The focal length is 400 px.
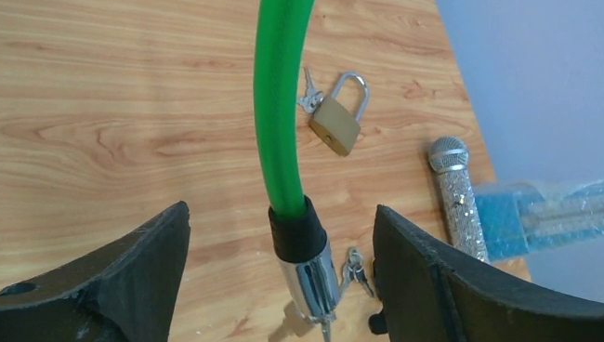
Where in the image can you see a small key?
(327, 323)

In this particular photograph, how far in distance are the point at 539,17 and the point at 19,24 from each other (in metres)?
0.713

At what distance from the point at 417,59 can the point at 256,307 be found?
457mm

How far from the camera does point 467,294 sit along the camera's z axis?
3.04 inches

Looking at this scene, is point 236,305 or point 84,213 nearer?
point 84,213

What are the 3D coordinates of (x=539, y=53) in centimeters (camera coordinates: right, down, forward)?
(38.5, -19.1, 66.1)

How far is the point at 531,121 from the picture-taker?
2.227 feet

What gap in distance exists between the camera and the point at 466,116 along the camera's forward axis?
2.173ft

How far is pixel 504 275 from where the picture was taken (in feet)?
0.296

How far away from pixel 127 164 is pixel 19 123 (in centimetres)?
7.7

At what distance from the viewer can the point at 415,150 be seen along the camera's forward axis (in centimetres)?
54.6

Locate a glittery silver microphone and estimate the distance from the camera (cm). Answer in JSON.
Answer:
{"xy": [458, 196], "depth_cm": 51.7}

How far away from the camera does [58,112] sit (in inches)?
11.16

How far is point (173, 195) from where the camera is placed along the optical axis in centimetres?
32.0

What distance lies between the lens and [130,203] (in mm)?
298

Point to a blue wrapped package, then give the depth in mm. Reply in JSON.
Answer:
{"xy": [571, 215], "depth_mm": 483}

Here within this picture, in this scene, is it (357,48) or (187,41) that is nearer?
(187,41)

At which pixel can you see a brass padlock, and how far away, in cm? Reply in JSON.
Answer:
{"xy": [336, 122], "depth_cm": 44.3}

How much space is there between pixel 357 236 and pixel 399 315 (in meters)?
0.315

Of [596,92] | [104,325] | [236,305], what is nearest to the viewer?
[104,325]

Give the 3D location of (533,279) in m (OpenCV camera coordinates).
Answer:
(0.394, 0.184, 0.697)
